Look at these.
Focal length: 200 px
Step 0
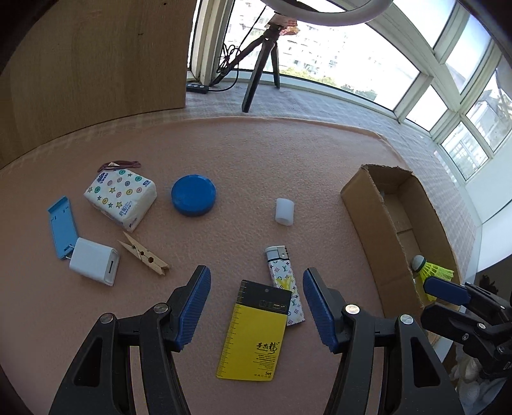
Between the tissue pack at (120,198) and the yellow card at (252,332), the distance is 18 cm.
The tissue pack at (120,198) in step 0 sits 16 cm from the camera.
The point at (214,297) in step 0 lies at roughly 17 cm from the camera.
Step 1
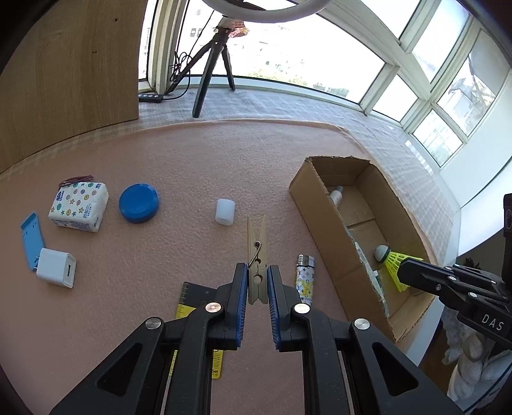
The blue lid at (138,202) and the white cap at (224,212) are 10 cm apart.
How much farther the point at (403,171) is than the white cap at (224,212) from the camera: 33 cm.
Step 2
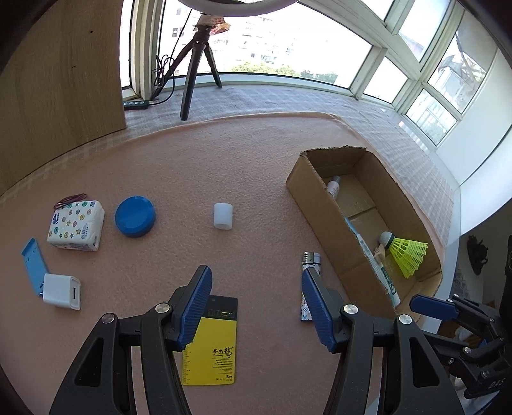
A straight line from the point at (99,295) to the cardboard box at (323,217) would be 27 cm long.
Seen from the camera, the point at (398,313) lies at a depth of 20 cm.
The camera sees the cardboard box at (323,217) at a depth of 22 cm.
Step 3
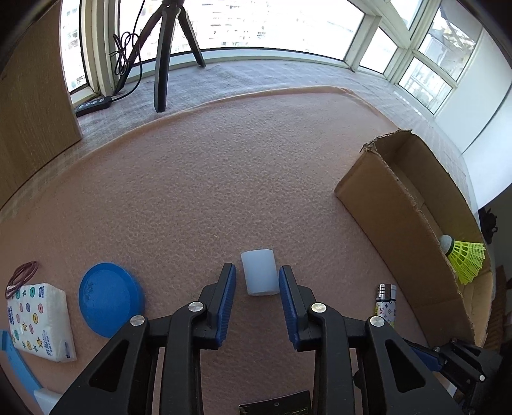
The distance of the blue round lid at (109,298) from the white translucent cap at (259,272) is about 10 cm.
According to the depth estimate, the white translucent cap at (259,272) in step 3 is 12 cm from the camera.
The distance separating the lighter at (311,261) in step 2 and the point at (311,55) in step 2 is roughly 71 cm.
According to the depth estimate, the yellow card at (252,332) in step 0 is 16 cm from the camera.
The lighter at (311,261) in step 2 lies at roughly 22 cm from the camera.
